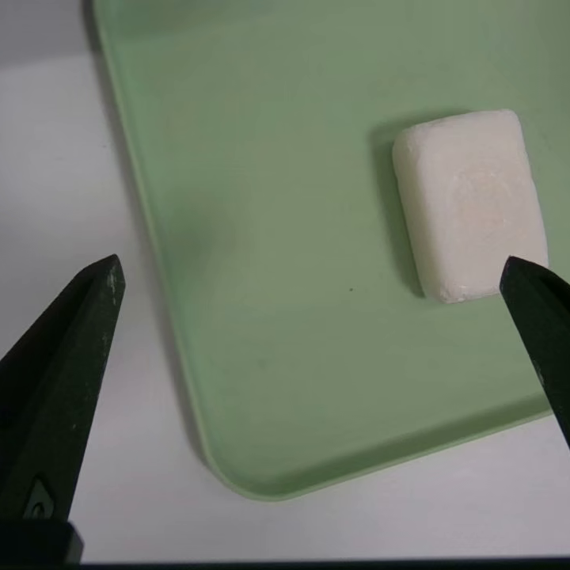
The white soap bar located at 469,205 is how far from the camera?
around 23.6 centimetres

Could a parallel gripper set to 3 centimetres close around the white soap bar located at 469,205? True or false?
false

